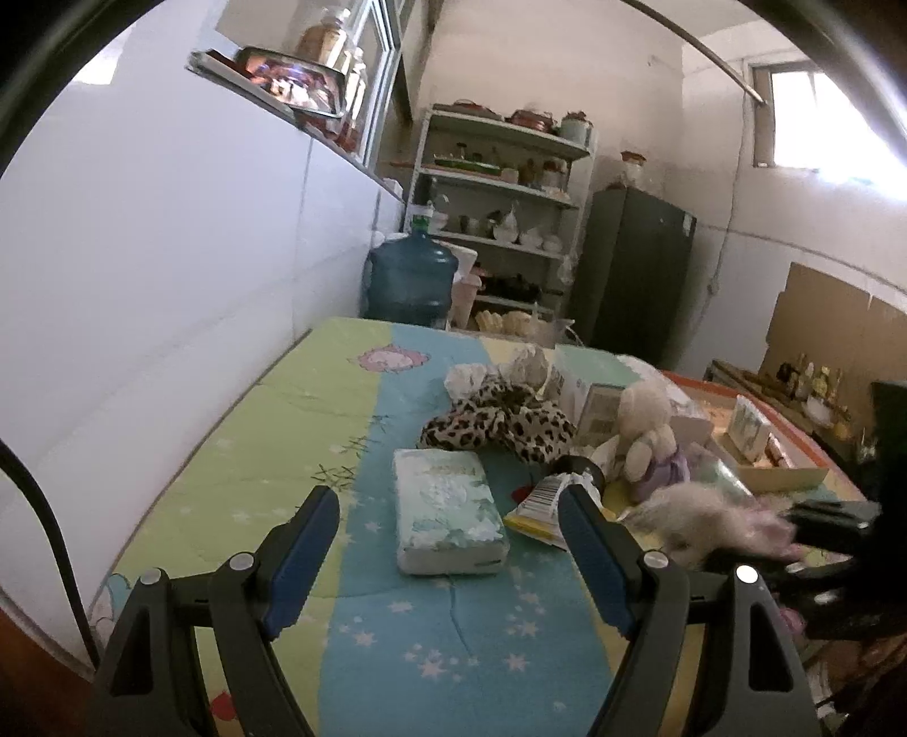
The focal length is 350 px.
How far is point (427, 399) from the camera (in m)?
0.32
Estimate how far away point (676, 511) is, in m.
0.13
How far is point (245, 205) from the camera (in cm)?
22.9
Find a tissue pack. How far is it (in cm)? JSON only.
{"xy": [448, 511], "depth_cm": 16.8}
